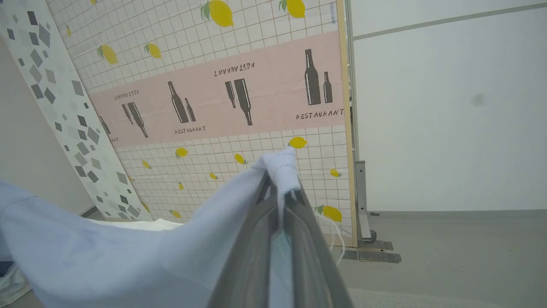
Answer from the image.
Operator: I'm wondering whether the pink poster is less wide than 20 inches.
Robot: Yes
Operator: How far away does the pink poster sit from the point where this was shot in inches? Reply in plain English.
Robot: 31.6 inches, roughly.
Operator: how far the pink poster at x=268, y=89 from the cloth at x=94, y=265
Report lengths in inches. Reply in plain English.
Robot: Best guess: 28.3 inches.
